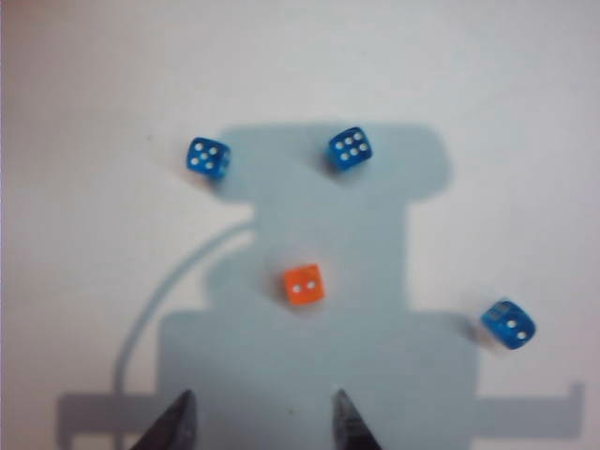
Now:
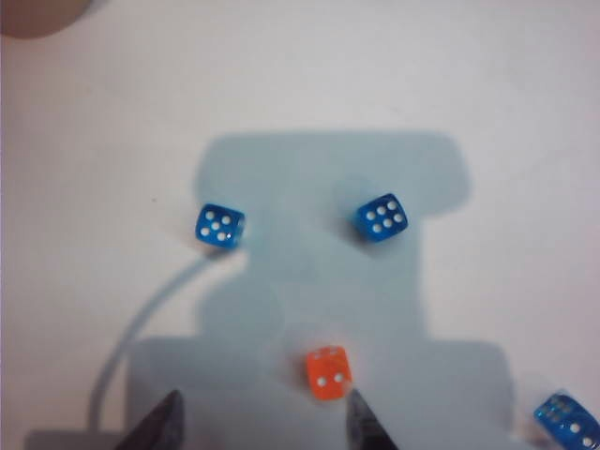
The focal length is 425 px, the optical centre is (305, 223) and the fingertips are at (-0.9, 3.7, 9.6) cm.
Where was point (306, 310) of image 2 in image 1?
[284, 232]
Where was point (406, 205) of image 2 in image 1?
[372, 140]
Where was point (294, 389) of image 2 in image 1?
[274, 301]
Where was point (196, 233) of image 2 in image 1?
[186, 163]
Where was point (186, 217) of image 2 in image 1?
[177, 150]
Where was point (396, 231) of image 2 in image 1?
[361, 158]
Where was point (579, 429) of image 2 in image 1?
[515, 325]
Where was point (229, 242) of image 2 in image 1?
[215, 171]
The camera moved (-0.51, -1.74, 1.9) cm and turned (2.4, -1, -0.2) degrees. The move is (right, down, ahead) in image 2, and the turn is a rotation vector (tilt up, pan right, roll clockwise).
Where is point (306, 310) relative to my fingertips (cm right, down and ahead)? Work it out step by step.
In image 1: (284, 232)
Lens distortion: small
Corrected for the turn = (284, 232) rotated by (-2.4, 1, 0.2) degrees = (291, 250)
Shift in y = 250 - 310 = -60 px
Pixels from centre = 250 - 223 = 27 px
Depth = (focal length × move down - pixels from centre × move ahead) / shift = (425 × (-1.74) - 27 × 1.9) / (-60) = (-739.5 - 51.3) / (-60) = -790.8 / (-60) = 13.2 cm
Right of the camera = (x - centre x) × depth / focal length = (306 - 305) × 13.2 / 425 = 0.0 cm
Down from the camera = (y - centre y) × depth / focal length = (310 - 223) × 13.2 / 425 = 2.7 cm
Offset = (right, down, depth) - fingertips = (0.0, 2.7, 13.2) - (-0.9, 3.7, 9.6) = (0.9, -1.0, 3.6) cm
Would the fingertips close on that exact spot? no
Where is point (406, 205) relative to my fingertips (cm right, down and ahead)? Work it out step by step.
In image 1: (372, 140)
Lens distortion: small
Corrected for the turn = (372, 140) rotated by (-2.4, 1, 0.2) degrees = (379, 158)
Shift in y = 158 - 205 = -47 px
Pixels from centre = 158 - 223 = -65 px
Depth = (focal length × move down - pixels from centre × move ahead) / shift = (425 × (-1.74) - (-65) × 1.9) / (-47) = (-739.5 - (-123.5)) / (-47) = -616 / (-47) = 13.1 cm
Right of the camera = (x - centre x) × depth / focal length = (406 - 305) × 13.1 / 425 = 3.1 cm
Down from the camera = (y - centre y) × depth / focal length = (205 - 223) × 13.1 / 425 = -0.6 cm
Offset = (right, down, depth) - fingertips = (3.1, -0.6, 13.1) - (-0.9, 3.7, 9.6) = (4.0, -4.3, 3.5) cm
Would the fingertips close on that exact spot? no
